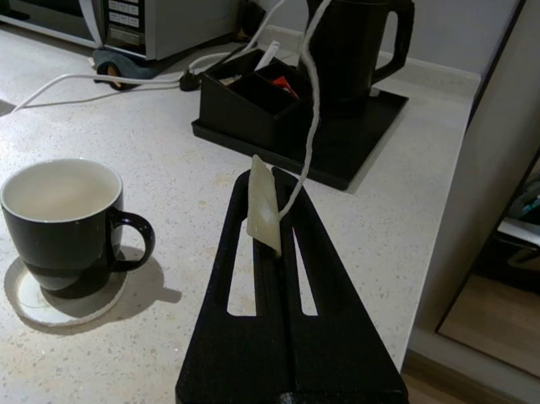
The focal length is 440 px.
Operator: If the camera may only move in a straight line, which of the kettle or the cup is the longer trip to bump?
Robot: the kettle
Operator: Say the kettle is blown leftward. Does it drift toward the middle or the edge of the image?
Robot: the middle
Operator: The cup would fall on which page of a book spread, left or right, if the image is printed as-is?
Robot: left
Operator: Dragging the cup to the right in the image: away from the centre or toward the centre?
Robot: toward the centre
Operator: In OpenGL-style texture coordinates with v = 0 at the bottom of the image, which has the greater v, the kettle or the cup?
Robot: the kettle
